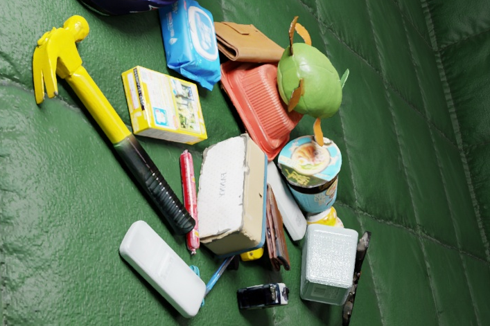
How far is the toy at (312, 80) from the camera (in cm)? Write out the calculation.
Edge pixels: (295, 16), (322, 145)
True size across the line of sight ~ 22.4 cm
Size in the image = sqrt((322 - 295)**2 + (145 - 16)**2) = 132 px
Focal length ~ 640 px
Depth = focal length * true size / size in the image = 640 * 22.4 / 132 = 108.6 cm
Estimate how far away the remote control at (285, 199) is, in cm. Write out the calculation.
Edge pixels: (267, 164), (304, 237)
True size across the line of sight ~ 14.4 cm
Size in the image = sqrt((304 - 267)**2 + (237 - 164)**2) = 82 px
Depth = focal length * true size / size in the image = 640 * 14.4 / 82 = 112.4 cm
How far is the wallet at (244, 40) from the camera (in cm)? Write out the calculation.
Edge pixels: (216, 40), (284, 48)
True size across the line of sight ~ 11.5 cm
Size in the image = sqrt((284 - 216)**2 + (48 - 40)**2) = 68 px
Depth = focal length * true size / size in the image = 640 * 11.5 / 68 = 108.2 cm
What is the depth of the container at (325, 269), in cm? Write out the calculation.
Edge pixels: (333, 227), (322, 303)
True size across the line of sight ~ 13.5 cm
Size in the image = sqrt((333 - 322)**2 + (303 - 227)**2) = 77 px
Depth = focal length * true size / size in the image = 640 * 13.5 / 77 = 112.2 cm
